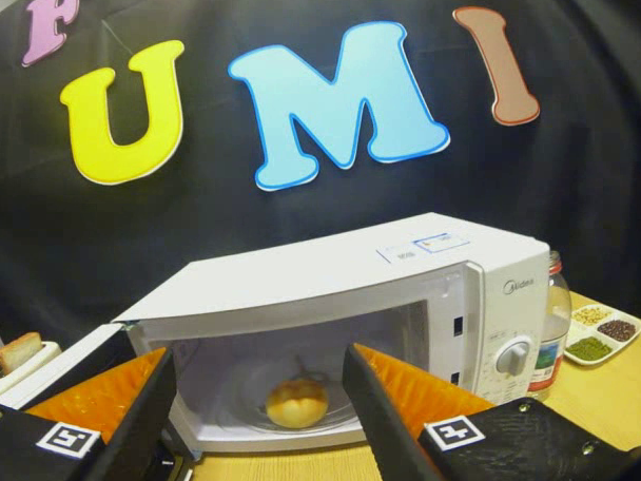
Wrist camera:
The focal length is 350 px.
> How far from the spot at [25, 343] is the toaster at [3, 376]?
7.7 cm
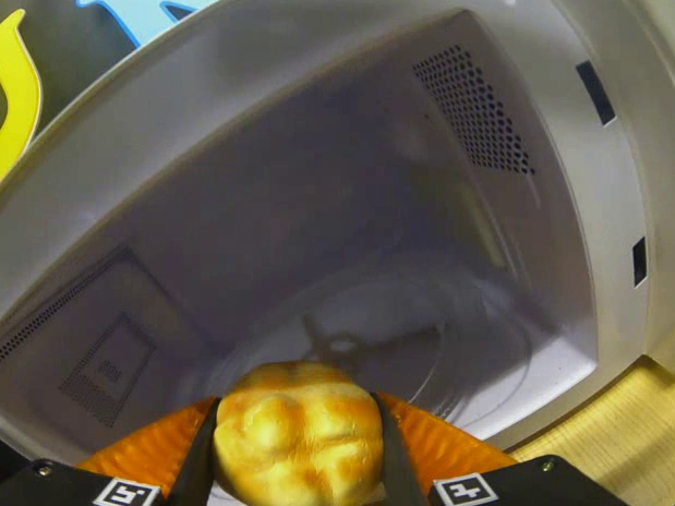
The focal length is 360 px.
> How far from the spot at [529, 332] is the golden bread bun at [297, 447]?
14.8 cm
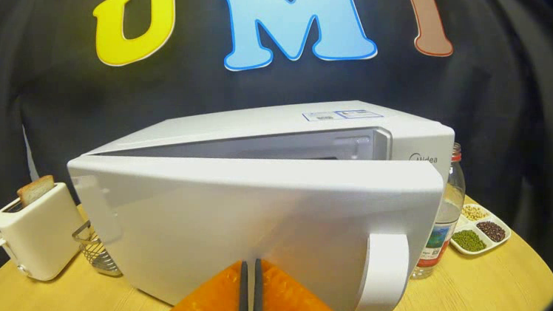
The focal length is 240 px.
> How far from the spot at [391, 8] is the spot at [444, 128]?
47.3 cm
